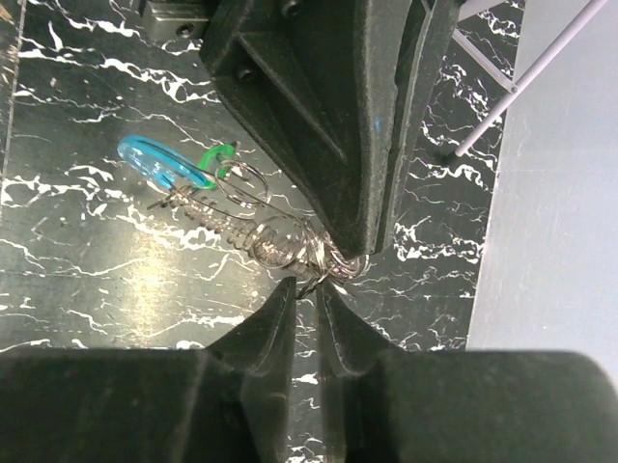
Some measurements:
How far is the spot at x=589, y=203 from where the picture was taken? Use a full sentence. The spot at x=589, y=203 appears at a camera distance of 57.3 cm.
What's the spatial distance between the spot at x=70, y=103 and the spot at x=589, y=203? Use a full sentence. The distance from the spot at x=70, y=103 to the spot at x=589, y=203 is 69.3 cm.
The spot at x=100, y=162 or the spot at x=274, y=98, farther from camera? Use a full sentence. Given the spot at x=100, y=162 and the spot at x=274, y=98, the farther one from the lens is the spot at x=100, y=162.
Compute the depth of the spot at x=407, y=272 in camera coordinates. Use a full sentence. The distance from the camera to the spot at x=407, y=272 is 60.3 cm.
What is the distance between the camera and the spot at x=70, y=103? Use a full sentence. The spot at x=70, y=103 has a depth from the camera of 34.9 cm.
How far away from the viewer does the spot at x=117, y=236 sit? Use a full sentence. From the viewpoint of this photo, the spot at x=117, y=236 is 38.2 cm away.
